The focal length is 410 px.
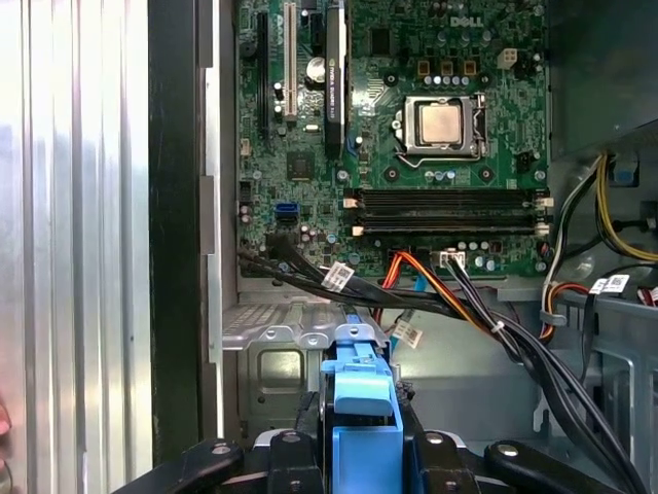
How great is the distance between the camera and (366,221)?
0.308 meters

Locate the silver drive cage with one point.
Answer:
[269,322]

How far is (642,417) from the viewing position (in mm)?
230

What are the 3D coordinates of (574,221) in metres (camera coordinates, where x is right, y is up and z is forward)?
(0.202, 0.025, 0.332)

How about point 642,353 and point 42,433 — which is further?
point 42,433

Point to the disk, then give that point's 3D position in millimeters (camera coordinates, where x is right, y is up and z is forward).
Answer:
(360, 407), at (9, -45, 118)

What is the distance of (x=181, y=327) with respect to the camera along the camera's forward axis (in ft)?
0.519

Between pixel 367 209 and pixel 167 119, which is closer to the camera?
pixel 167 119

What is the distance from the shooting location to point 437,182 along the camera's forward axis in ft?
1.046

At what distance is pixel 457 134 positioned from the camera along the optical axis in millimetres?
316

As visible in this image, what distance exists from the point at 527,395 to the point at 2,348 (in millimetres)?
436

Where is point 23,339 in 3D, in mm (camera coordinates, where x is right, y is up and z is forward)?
(-249, -71, 327)

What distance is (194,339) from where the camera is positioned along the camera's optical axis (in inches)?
6.24

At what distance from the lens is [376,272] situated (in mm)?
317

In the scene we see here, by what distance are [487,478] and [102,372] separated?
32.4 cm

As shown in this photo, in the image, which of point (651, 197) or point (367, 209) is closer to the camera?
point (367, 209)

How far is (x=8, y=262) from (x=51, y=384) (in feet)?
0.344

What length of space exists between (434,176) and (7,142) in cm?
34.5

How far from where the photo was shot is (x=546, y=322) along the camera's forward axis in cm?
30.2
